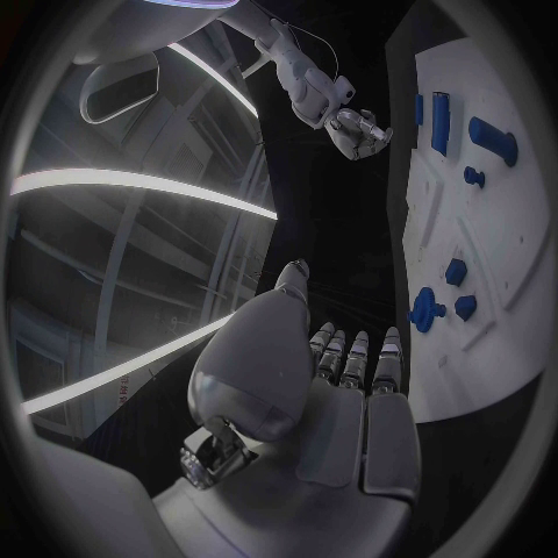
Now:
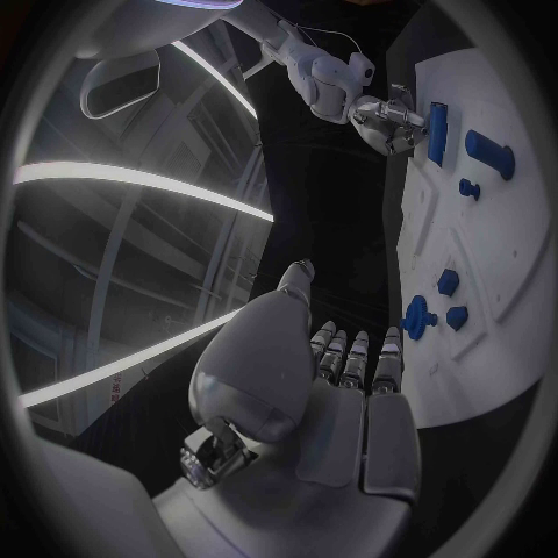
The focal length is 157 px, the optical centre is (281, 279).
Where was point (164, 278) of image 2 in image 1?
[169, 280]
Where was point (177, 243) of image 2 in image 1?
[181, 244]
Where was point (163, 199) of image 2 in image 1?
[166, 201]
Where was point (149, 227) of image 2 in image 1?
[153, 229]
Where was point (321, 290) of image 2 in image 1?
[326, 286]
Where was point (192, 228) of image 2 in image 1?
[196, 229]
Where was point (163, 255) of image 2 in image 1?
[167, 256]
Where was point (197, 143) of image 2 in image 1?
[198, 144]
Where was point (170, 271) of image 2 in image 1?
[175, 272]
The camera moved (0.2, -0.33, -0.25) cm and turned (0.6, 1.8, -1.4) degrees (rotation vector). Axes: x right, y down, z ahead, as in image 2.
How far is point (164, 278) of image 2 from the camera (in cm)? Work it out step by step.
Same point in image 1: (169, 280)
Lens distortion: too large to triangulate
Depth by eye ≈ 191.0 cm
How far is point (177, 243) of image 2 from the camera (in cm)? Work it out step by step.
Same point in image 1: (181, 244)
Lens distortion: too large to triangulate
Depth by eye ≈ 196.4 cm
